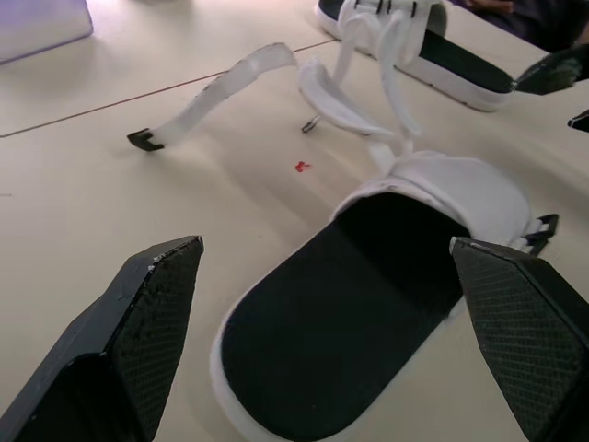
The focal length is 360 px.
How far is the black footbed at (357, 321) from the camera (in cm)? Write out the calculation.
Actual size ≈ 7.2 cm
Opposite edges: (289, 257), (403, 365)
Apparent size = √((403 - 289)² + (365 - 257)²) = 157 px
Depth = focal length × actual size / apparent size = 360 × 7.2 / 157 = 16.5 cm
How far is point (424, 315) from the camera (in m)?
0.165
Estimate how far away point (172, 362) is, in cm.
7.8
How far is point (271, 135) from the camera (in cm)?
26.6
